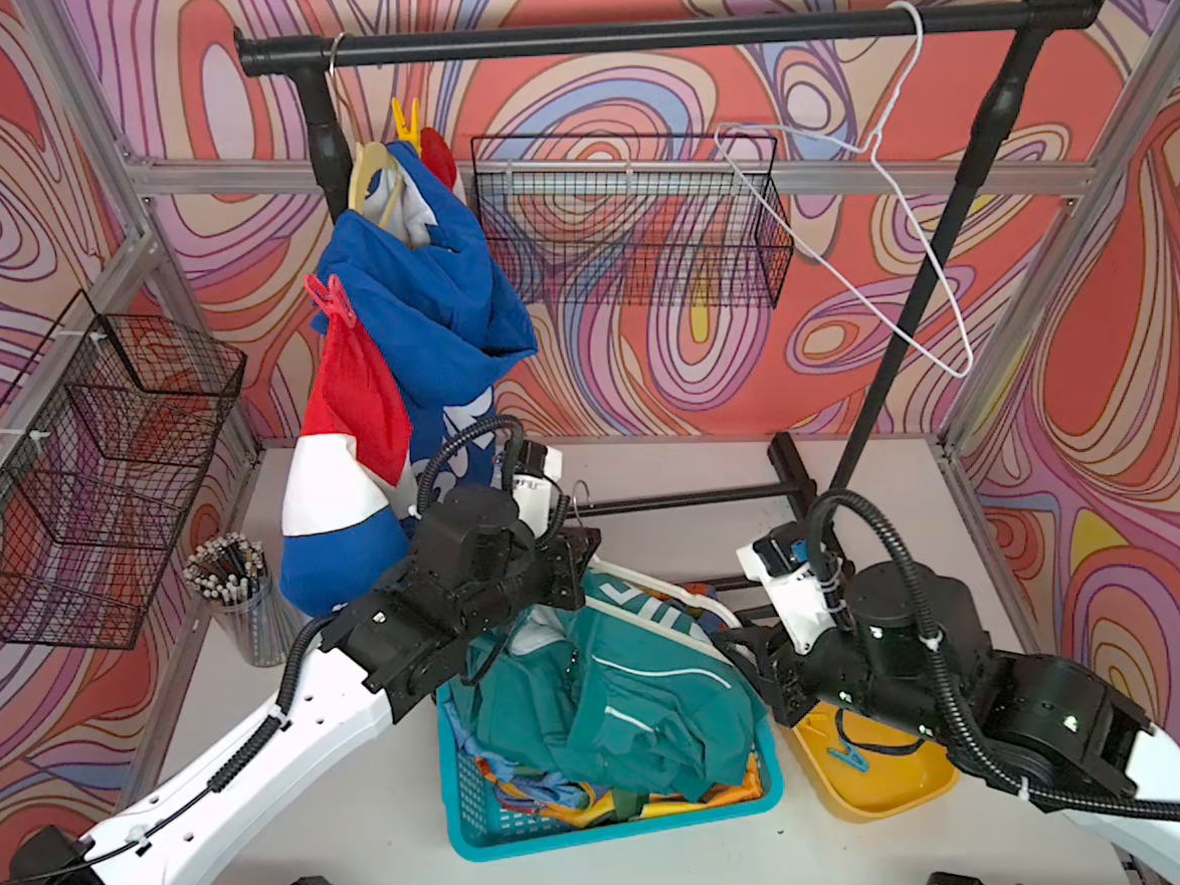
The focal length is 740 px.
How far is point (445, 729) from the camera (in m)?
0.809
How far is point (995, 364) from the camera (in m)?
1.129
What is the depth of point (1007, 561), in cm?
113.2
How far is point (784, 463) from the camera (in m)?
1.160
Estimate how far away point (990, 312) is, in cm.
107.9
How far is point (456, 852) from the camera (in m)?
0.732
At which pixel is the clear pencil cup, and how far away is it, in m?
(226, 578), 0.839 m
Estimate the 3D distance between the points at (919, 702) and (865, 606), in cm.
7.9
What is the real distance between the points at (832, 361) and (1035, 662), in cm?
76.2
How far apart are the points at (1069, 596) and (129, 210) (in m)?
1.315
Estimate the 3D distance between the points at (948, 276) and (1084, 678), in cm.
77.1
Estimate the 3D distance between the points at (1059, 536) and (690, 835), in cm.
66.9
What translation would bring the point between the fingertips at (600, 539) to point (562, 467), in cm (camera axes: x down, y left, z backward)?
-6.7, 3.7, 7.1
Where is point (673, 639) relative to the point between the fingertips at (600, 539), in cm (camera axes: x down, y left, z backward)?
9.3, -6.8, 2.7
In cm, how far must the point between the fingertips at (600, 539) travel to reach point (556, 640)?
15.1
